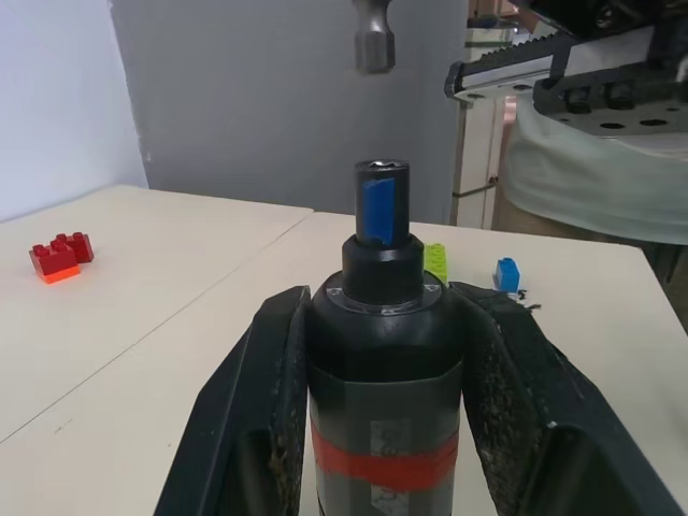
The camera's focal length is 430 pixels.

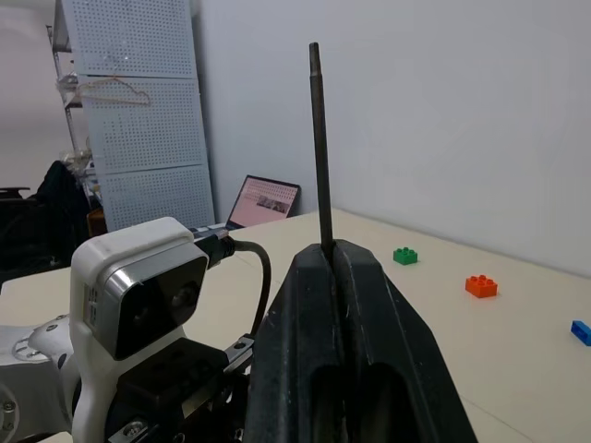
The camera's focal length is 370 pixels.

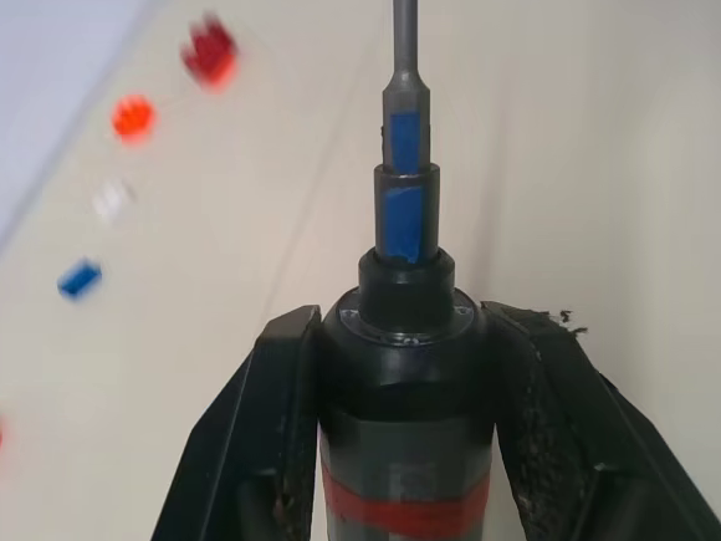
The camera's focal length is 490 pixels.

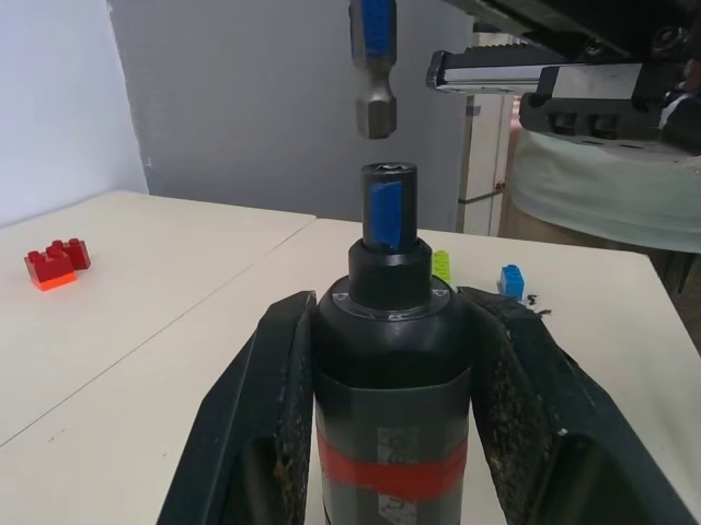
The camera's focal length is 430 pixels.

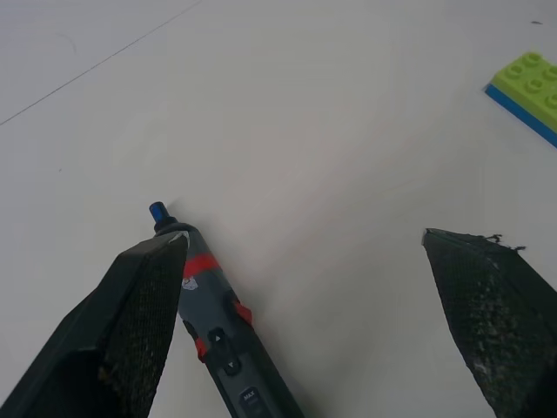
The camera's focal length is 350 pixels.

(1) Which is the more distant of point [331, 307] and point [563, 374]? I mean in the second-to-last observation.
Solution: Point [331, 307]
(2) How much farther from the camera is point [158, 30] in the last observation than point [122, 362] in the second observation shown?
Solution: 168 mm
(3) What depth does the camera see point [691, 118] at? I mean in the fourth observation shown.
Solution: 85 mm
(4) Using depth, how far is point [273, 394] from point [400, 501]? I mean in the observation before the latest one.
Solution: 42 mm
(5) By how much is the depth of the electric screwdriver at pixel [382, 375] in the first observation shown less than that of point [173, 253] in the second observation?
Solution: 63 mm
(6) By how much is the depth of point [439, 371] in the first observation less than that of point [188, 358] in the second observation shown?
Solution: 71 mm
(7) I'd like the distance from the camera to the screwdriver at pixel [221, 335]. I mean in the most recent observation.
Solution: 165 mm
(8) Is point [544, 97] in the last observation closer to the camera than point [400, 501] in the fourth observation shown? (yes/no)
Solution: No
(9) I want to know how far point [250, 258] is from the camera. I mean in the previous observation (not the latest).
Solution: 463 mm
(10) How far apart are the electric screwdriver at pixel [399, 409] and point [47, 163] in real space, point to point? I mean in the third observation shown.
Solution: 590 mm
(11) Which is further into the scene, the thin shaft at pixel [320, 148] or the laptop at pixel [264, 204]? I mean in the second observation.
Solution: The laptop
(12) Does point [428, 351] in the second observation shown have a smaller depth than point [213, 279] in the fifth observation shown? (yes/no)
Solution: Yes
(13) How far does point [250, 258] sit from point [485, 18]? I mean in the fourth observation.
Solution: 398 mm
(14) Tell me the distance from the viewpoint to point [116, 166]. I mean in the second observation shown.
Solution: 1297 mm
